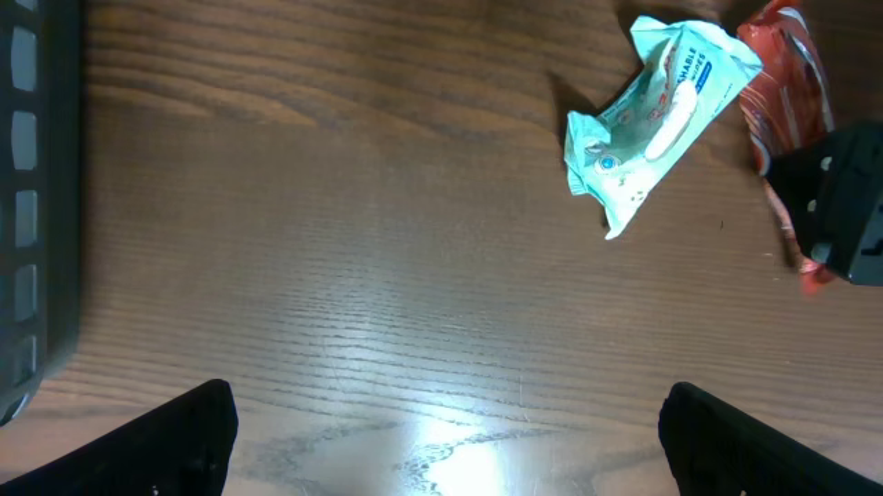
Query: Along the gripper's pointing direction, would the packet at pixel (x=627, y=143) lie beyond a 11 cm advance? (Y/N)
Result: Y
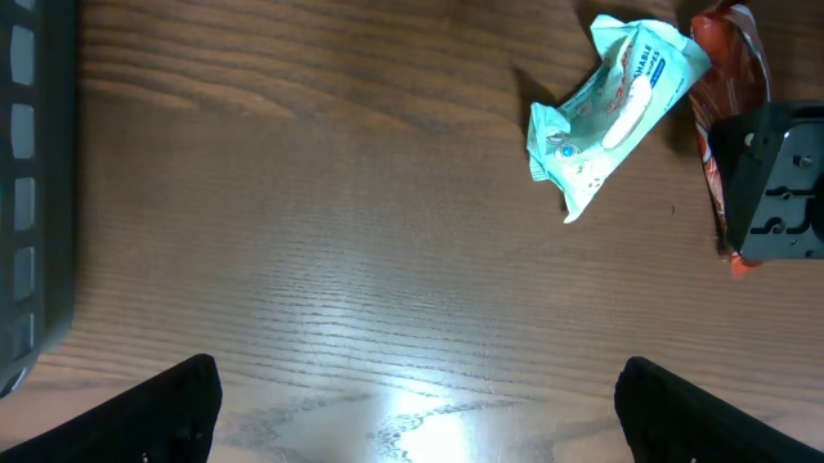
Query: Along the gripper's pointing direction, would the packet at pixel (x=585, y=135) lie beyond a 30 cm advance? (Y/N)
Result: N
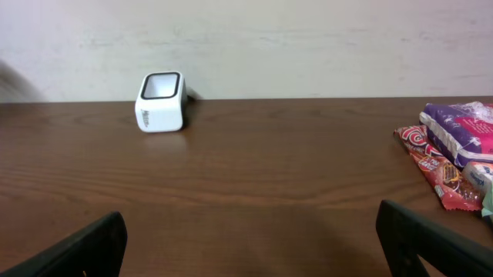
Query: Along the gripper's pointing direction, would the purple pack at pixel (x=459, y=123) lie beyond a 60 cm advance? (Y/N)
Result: N
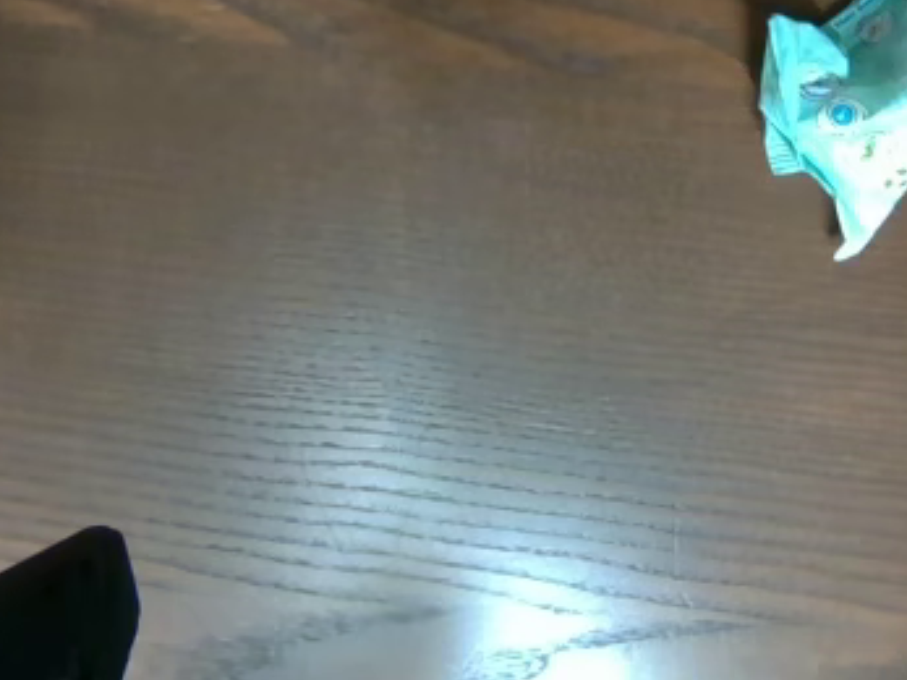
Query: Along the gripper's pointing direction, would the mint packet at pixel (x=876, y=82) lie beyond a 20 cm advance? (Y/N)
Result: N
